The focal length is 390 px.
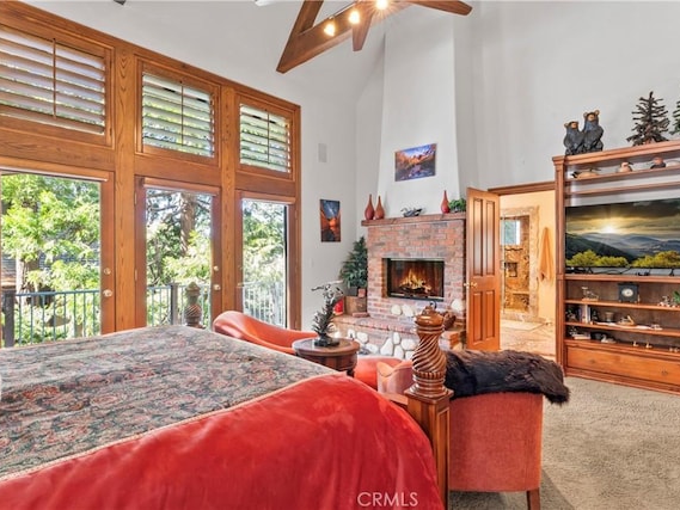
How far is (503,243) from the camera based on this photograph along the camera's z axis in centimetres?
772

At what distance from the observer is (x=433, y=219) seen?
15.9 feet

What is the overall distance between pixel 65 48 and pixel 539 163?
5011 millimetres

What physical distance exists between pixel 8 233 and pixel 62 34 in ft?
5.77

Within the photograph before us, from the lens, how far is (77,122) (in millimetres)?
3454

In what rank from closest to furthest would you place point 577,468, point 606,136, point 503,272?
point 577,468
point 606,136
point 503,272

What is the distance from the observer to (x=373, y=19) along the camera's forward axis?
4.11m

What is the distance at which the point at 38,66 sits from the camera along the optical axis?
3.23 m

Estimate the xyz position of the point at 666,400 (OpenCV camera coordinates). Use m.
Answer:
(2.80, 1.25, 3.30)

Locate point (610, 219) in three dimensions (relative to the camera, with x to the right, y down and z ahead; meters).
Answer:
(2.78, -0.37, 3.95)

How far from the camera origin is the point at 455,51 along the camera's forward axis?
4.88 metres

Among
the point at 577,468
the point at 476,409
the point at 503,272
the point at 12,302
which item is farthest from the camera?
the point at 503,272

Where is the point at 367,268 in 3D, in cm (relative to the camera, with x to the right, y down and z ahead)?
(41, 20, 583)

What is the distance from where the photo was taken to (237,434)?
3.47 feet

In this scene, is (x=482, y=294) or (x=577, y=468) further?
(x=482, y=294)

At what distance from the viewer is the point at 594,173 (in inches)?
156

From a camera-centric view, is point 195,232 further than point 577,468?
Yes

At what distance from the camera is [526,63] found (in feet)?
15.7

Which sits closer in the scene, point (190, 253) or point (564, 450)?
point (564, 450)

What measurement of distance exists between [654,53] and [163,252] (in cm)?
545

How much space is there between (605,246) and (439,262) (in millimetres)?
1796

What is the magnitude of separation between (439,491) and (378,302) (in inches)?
158

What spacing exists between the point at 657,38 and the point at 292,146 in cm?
417
